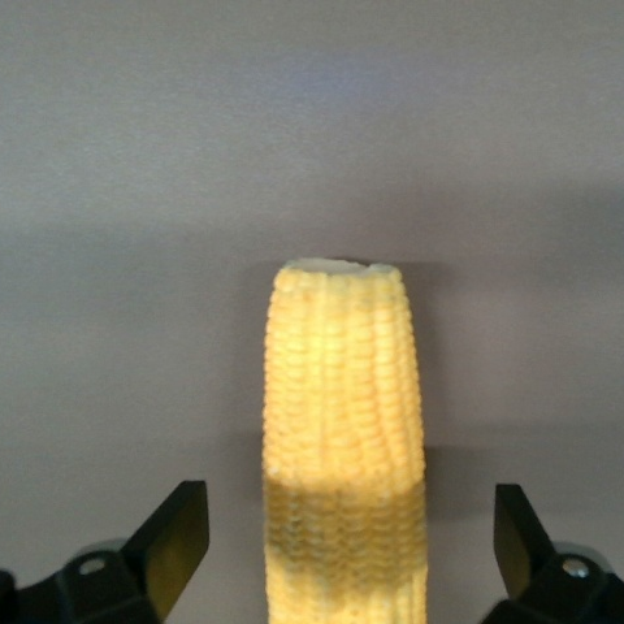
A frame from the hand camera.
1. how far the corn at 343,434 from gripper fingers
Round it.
0.04 metres
